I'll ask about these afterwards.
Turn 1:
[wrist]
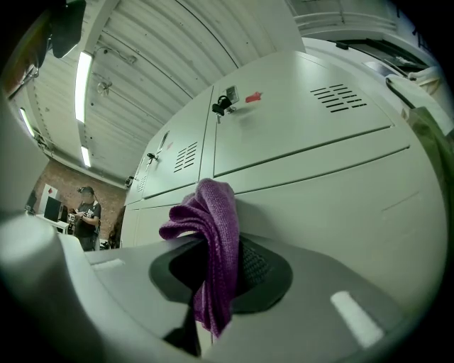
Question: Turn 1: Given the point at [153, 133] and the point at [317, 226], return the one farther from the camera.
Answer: the point at [153, 133]

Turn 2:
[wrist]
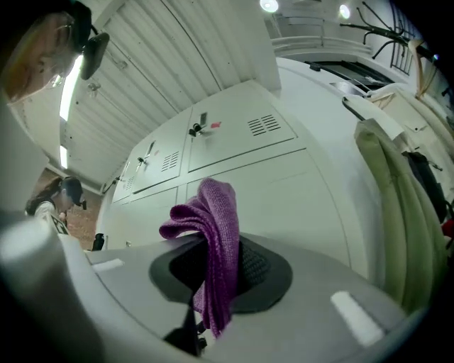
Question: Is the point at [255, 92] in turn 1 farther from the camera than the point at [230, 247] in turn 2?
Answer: yep

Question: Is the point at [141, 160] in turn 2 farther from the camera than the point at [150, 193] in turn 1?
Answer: yep

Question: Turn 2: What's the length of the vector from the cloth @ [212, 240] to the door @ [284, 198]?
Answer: approximately 0.127m

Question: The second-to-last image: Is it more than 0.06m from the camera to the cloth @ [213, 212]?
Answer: yep

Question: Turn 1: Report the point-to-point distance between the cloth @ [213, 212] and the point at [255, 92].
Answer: approximately 0.244m

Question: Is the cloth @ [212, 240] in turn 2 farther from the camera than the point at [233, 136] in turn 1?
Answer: nope

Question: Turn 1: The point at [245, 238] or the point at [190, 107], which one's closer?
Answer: the point at [245, 238]

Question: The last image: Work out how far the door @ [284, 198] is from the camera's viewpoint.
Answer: approximately 0.155m

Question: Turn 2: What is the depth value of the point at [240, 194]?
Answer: approximately 0.186m

